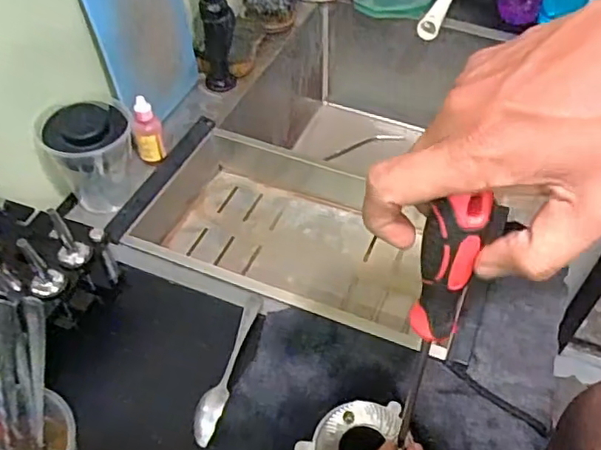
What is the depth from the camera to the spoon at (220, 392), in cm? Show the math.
Edge pixels: (257, 297), (195, 444)
Actual size across the view ≈ 13.8 cm
Size in pixels = sqrt((257 - 195)^2 + (444 - 297)^2) = 160 px
Focal length ≈ 570 px
Depth = focal length * actual size / size in pixels = 570 * 13.8 / 160 = 49.2 cm
